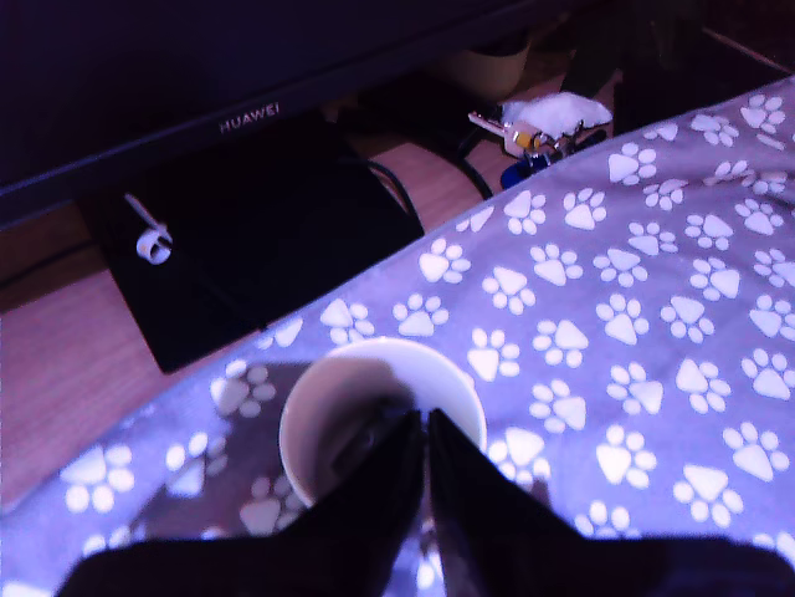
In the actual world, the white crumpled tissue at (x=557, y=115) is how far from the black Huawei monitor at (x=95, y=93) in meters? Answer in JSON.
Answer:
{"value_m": 0.320}
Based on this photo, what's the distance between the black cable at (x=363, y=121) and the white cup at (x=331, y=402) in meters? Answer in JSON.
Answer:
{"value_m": 0.249}
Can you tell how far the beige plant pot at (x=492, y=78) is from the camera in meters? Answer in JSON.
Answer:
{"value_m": 0.433}
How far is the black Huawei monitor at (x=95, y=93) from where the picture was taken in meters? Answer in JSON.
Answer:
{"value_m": 0.213}
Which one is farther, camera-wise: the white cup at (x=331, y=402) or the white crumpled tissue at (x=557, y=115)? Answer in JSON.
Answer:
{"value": "white crumpled tissue"}
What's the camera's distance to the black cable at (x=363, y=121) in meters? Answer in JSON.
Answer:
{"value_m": 0.427}
